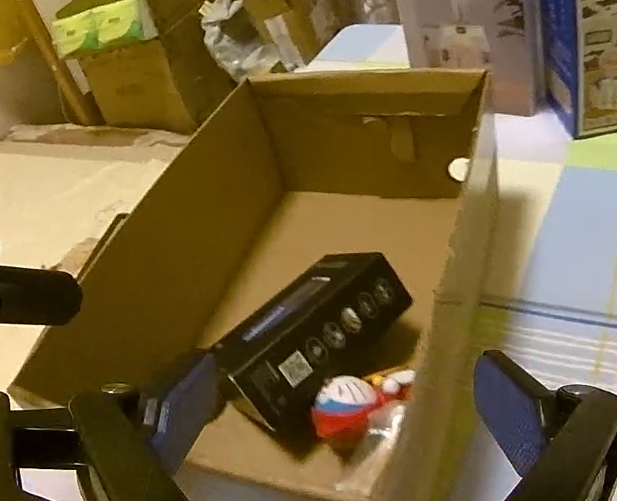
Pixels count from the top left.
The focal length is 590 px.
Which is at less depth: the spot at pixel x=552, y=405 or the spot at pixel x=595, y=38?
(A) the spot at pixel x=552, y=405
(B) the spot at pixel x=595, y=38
(A) the spot at pixel x=552, y=405
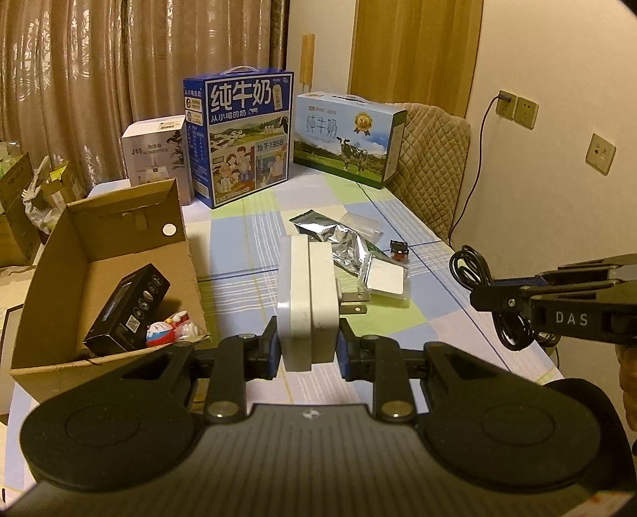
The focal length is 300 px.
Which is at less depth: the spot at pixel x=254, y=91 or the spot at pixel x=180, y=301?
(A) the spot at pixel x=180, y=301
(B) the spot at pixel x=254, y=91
(A) the spot at pixel x=180, y=301
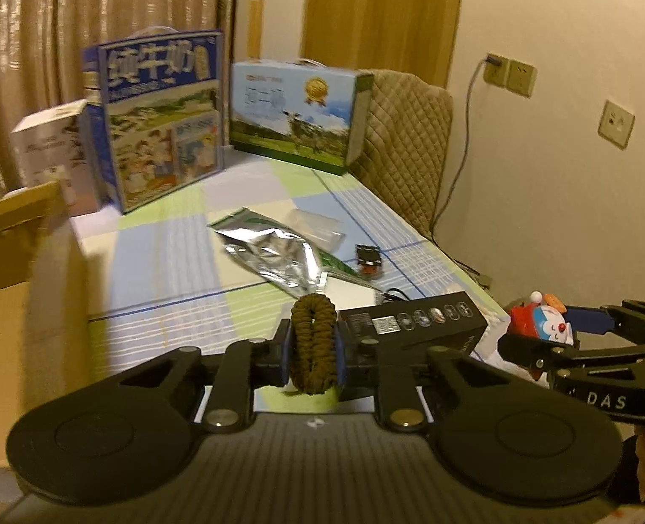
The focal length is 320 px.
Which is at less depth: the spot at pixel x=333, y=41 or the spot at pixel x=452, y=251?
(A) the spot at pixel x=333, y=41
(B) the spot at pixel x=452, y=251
(A) the spot at pixel x=333, y=41
